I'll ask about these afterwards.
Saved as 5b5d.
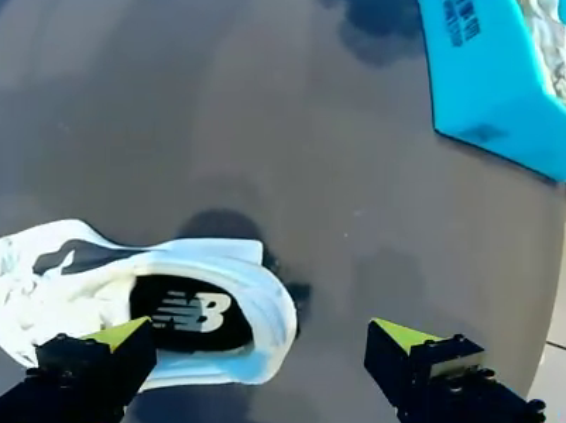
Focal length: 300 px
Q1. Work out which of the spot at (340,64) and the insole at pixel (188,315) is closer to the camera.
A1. the insole at pixel (188,315)

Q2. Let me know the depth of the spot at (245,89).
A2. roughly 9.5 inches

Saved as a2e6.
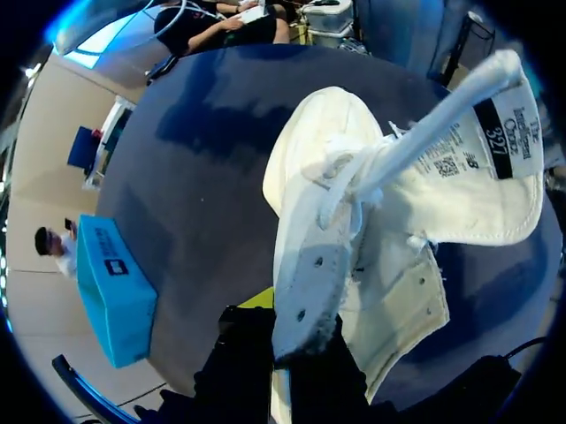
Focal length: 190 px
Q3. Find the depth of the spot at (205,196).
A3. roughly 12.0 inches

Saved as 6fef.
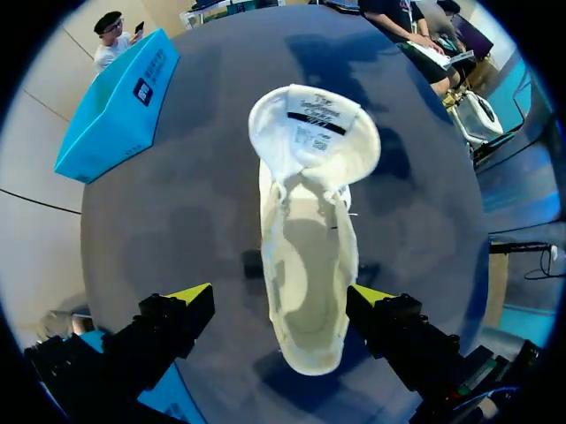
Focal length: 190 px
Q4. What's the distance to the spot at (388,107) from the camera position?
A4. roughly 10.1 inches

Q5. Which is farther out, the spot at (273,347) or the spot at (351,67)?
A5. the spot at (351,67)

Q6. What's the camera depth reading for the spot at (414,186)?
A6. roughly 9.1 inches

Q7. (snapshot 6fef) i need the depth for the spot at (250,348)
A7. roughly 8.5 inches

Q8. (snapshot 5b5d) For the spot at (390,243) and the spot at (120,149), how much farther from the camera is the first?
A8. roughly 1.6 inches

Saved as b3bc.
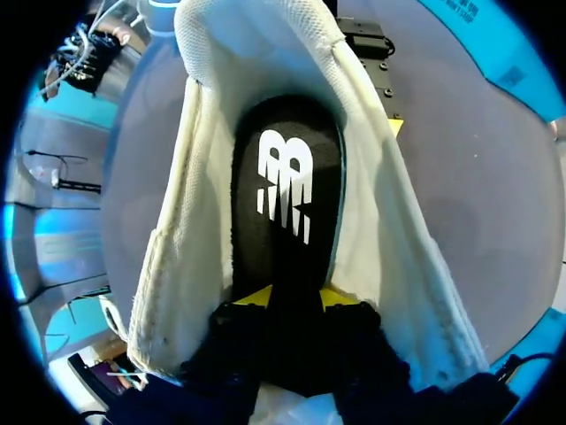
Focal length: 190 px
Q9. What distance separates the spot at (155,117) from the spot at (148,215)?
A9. roughly 5.1 inches

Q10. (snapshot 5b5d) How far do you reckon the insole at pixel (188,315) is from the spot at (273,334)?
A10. roughly 3.4 inches

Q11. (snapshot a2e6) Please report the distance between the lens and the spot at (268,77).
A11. roughly 11.6 inches

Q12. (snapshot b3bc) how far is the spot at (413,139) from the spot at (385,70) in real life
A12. roughly 2.4 inches

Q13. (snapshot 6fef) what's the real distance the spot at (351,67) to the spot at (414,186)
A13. roughly 10.8 inches

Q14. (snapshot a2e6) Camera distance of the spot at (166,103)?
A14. roughly 16.2 inches

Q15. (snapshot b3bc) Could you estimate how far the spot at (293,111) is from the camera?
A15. roughly 3.6 inches

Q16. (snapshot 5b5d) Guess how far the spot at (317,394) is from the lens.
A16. roughly 9.6 inches

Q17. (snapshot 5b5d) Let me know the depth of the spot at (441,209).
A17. roughly 10.8 inches

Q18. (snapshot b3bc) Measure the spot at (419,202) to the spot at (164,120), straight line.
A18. roughly 10.9 inches

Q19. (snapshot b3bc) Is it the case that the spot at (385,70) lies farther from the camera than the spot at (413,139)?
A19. no

